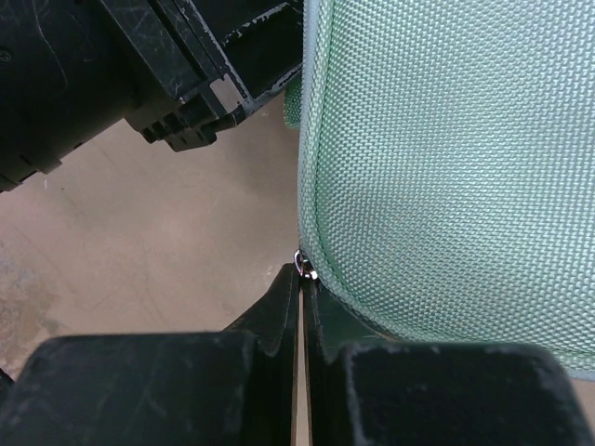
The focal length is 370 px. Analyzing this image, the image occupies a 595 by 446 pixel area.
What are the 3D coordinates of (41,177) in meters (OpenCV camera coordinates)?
(-0.197, -0.038, 0.270)

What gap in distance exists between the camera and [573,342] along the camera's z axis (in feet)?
0.36

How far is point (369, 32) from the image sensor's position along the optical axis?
0.376ft

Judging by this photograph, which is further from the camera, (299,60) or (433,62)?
(299,60)

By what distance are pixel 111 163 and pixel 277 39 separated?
0.17 meters

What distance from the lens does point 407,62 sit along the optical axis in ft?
0.37

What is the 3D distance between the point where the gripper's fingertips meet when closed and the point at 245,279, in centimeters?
8.0

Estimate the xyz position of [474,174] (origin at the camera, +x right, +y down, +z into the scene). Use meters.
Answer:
(0.053, -0.017, 0.114)

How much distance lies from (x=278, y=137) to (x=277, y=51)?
0.08 metres

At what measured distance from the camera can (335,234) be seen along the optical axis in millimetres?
119

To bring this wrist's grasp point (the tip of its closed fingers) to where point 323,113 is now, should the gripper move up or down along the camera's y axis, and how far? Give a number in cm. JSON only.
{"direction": "up", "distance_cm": 5.5}

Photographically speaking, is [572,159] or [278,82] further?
[278,82]

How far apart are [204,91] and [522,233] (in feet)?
0.34

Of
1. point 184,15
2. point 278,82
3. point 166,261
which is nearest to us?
point 184,15

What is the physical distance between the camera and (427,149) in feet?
0.38

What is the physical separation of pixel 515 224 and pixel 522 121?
3.2cm

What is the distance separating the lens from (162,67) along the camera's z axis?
99 millimetres

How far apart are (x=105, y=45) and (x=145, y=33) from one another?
14 mm

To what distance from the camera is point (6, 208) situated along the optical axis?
0.917ft

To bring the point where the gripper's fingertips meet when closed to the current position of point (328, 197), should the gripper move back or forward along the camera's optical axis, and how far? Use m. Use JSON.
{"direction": "back", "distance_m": 0.032}

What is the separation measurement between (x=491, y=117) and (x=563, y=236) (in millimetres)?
42

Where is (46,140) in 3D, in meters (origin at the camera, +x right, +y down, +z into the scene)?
(-0.075, -0.025, 0.104)

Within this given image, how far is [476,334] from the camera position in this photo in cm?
11.3

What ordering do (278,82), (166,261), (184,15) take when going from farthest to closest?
(166,261) > (278,82) > (184,15)

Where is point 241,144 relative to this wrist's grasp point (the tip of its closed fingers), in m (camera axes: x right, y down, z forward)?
(-0.038, -0.070, 0.074)

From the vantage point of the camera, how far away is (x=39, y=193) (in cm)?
27.0
